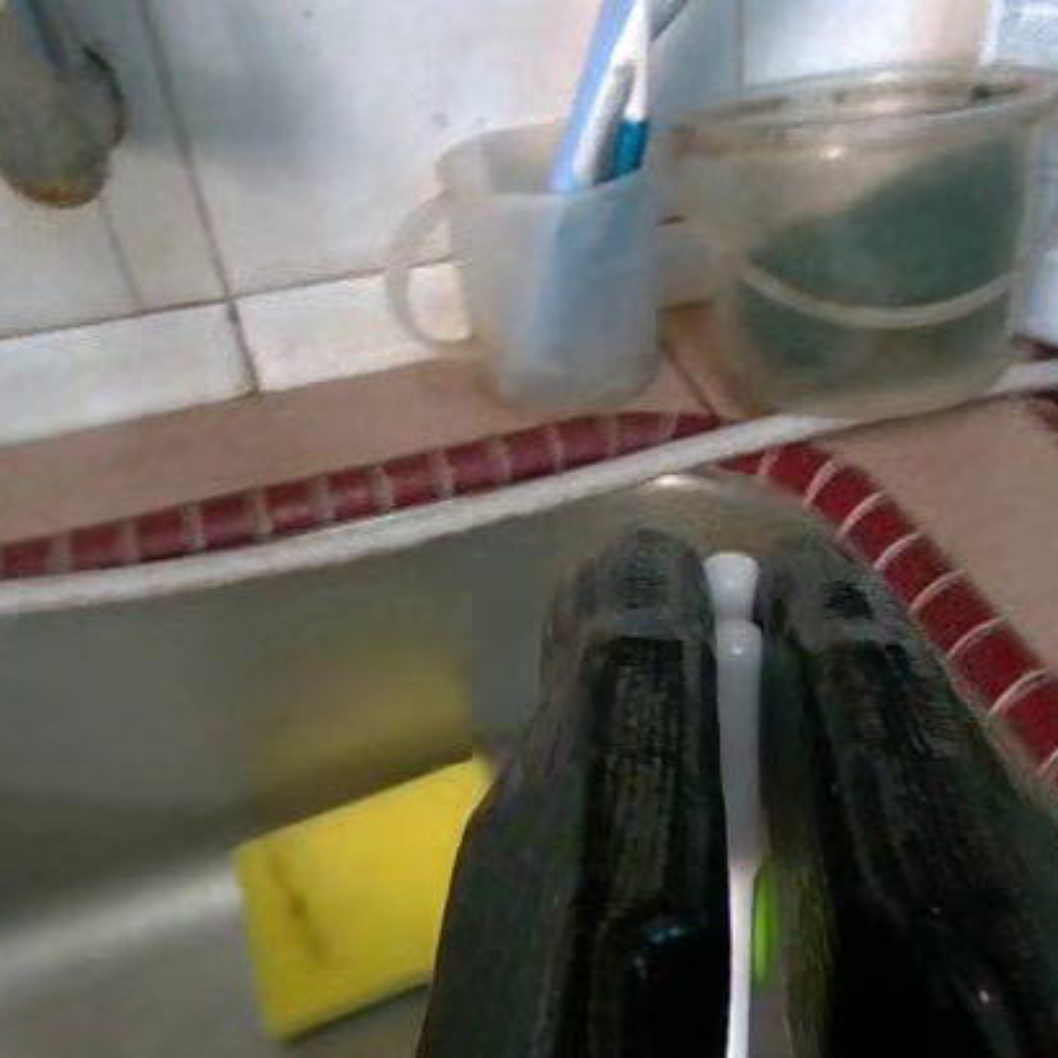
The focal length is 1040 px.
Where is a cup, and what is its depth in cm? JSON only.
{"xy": [561, 277], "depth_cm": 32.7}
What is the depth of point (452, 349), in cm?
37.4
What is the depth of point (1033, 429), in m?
0.339
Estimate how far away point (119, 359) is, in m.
0.359
